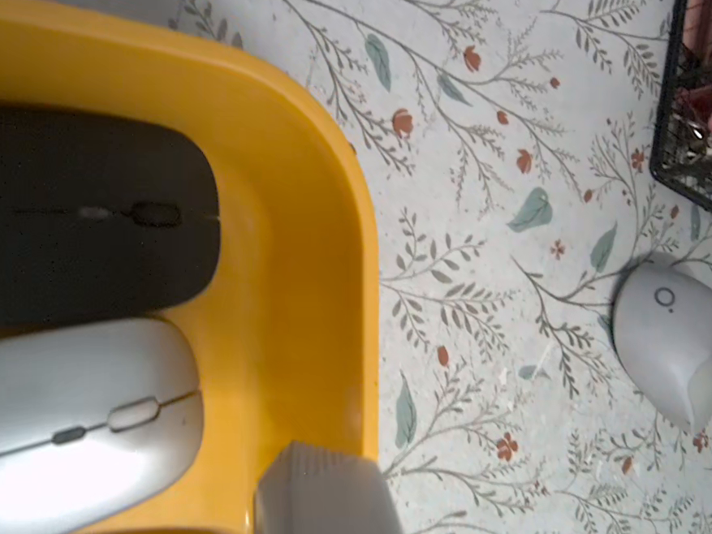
> How far is point <206, 212> from me, looking through this camera, in cm?
17.9 centimeters
> Could you estimate how far point <187, 270> is from the camera, in cm?
17.5 centimeters
> Which has the larger distance to the camera, point <190, 157> or point <211, 100>?
Point <190, 157>
> Depth estimate for point <493, 250>, please. Measure in cm.
27.2 centimeters
> Estimate the distance between the camera and point <600, 282>. Measure in cm.
31.6 centimeters
> dist point <334, 428> to point <187, 270>, in cm?
6.6 centimeters
